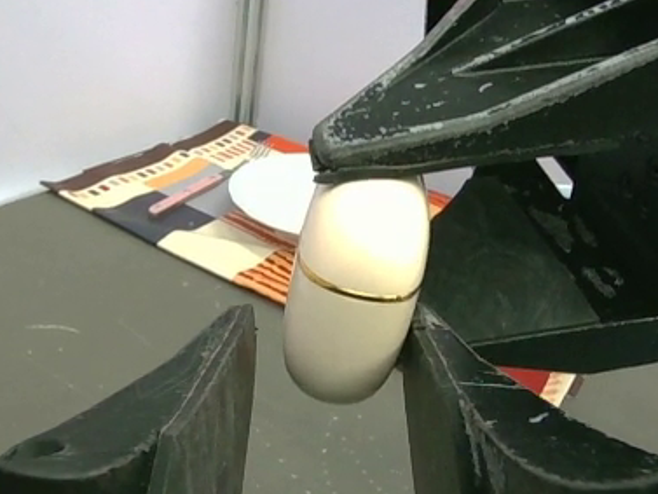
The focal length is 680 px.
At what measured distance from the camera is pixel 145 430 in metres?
0.08

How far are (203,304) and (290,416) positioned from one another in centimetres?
14.8

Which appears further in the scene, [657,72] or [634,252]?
[634,252]

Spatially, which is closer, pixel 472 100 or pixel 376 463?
pixel 472 100

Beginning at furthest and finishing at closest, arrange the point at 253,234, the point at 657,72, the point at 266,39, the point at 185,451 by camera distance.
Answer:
1. the point at 266,39
2. the point at 253,234
3. the point at 657,72
4. the point at 185,451

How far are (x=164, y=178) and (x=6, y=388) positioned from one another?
364 millimetres

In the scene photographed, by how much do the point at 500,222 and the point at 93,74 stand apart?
26.77 inches

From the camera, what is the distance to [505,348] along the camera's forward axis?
158 mm

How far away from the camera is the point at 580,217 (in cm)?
18.3

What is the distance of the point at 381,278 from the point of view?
0.374 ft

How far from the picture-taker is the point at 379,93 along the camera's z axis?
0.13m

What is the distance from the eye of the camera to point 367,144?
117 mm

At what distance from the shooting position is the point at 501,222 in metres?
0.18

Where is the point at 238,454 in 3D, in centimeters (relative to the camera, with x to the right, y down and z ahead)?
(-1.7, 3.8, 12.7)

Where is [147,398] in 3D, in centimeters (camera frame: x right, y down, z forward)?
(-2.5, 2.1, 9.4)

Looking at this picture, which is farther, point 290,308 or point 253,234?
point 253,234

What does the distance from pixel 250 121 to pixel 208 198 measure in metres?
0.27

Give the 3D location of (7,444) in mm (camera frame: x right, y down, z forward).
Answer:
(-202, 124, 426)

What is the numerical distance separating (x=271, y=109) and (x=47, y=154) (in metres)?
0.34

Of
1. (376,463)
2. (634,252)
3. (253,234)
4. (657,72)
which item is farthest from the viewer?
(253,234)

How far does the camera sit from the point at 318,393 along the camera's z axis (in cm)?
12.4

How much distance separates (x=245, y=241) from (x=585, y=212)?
514 mm

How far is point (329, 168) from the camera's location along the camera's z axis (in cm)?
11.9
